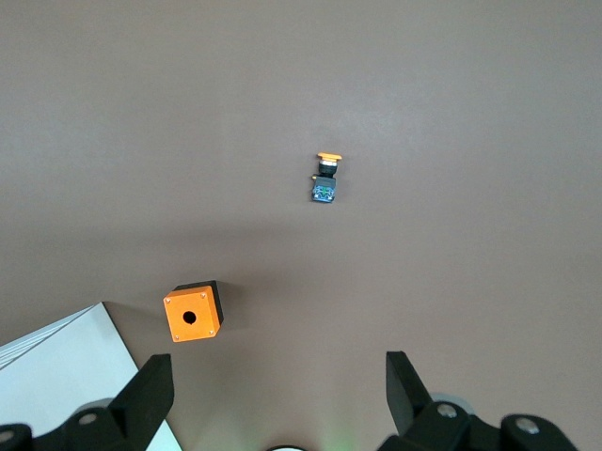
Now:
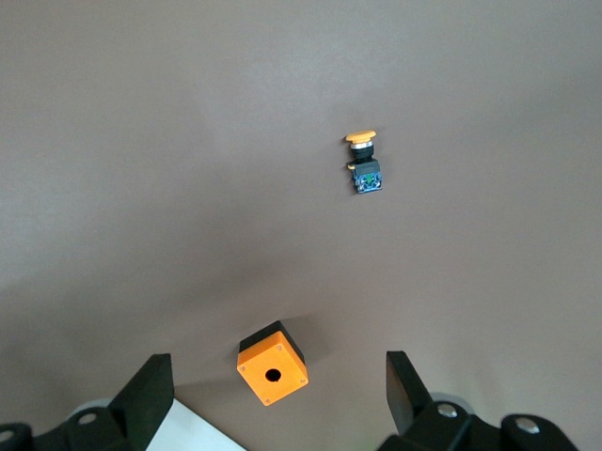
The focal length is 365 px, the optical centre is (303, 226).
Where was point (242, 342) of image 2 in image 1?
[178, 286]
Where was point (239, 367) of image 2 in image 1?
[165, 299]
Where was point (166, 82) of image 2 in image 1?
[202, 63]
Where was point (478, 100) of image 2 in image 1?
[433, 165]
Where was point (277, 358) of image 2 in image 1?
[198, 304]
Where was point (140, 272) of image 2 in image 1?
[124, 196]
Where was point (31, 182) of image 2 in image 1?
[75, 97]
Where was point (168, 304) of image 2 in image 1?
[134, 231]
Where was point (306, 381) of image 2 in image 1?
[213, 334]
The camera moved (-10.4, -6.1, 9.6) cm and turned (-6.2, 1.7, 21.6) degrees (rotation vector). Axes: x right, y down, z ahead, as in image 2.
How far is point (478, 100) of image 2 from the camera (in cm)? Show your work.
Match in image 1: (433, 165)
Lens distortion: small
Without the rotation = (433, 165) rotated by (6.2, -1.7, -21.6) degrees = (385, 82)
Disparity in x = 385 - 478 = -93 px
Pixels from centre = 385 - 303 = 82 px
Depth = (focal length * move right - pixels from centre * move ahead) / disparity = (365 * (-10.4) - 82 * 9.6) / (-93) = (-3796 - 787.2) / (-93) = -4583.2 / (-93) = 49.3 cm
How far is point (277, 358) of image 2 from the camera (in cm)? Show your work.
Match in image 1: (198, 304)
Lens distortion: small
Without the rotation = (198, 304) rotated by (6.2, -1.7, -21.6) degrees = (217, 299)
Disparity in x = 217 - 277 = -60 px
Pixels from centre = 217 - 303 = -86 px
Depth = (focal length * move right - pixels from centre * move ahead) / disparity = (365 * (-10.4) - (-86) * 9.6) / (-60) = (-3796 - (-825.6)) / (-60) = -2970.4 / (-60) = 49.5 cm
